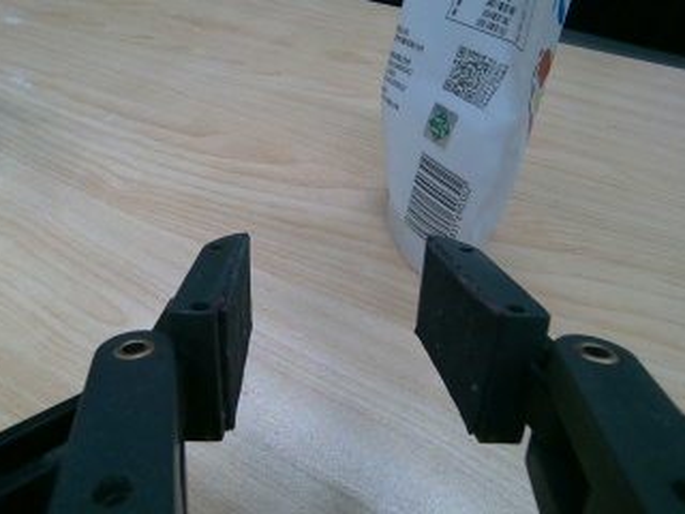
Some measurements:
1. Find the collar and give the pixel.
I can't see the collar here.
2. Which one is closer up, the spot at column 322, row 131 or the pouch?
the pouch
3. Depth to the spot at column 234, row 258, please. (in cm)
9.1 cm
